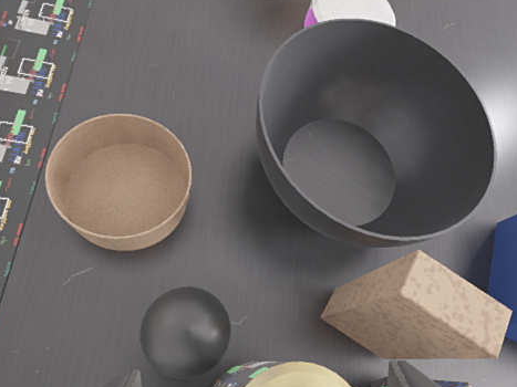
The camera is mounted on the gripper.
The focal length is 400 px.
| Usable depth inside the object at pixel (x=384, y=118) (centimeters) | 8 centimeters |
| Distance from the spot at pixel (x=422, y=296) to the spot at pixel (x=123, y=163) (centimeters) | 24 centimeters |
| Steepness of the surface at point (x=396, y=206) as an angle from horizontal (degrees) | 49° |
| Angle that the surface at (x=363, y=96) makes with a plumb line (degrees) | 34° |
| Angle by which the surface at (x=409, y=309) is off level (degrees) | 90° |
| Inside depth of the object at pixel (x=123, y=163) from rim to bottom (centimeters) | 4 centimeters |
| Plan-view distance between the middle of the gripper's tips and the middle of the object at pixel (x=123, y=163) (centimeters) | 15 centimeters |
